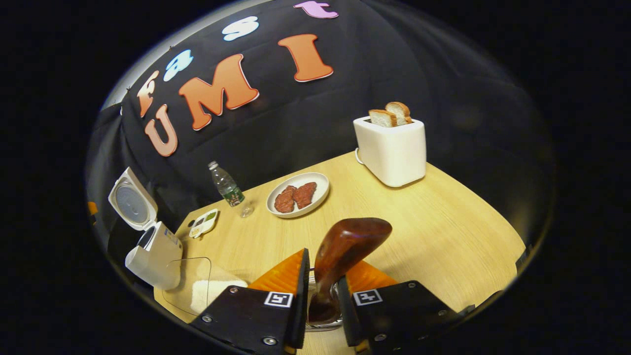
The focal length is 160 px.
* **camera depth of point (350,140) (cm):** 63
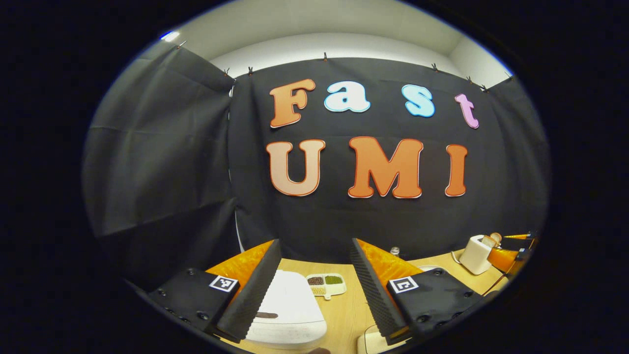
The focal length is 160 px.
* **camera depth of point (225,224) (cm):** 87
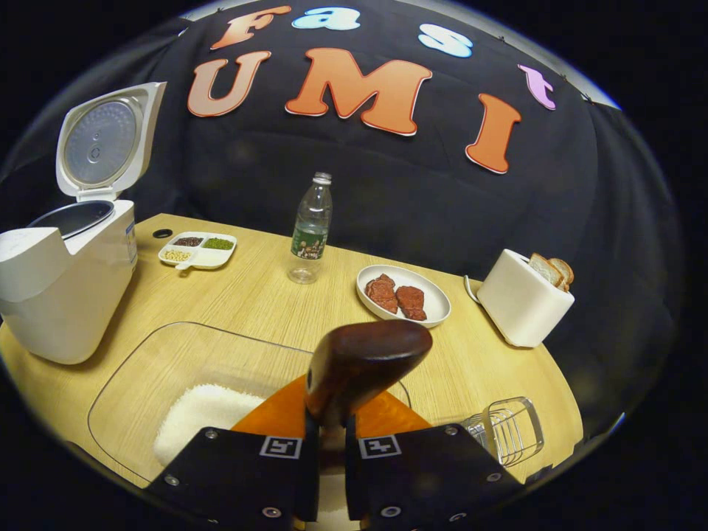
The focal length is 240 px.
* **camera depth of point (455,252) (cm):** 71
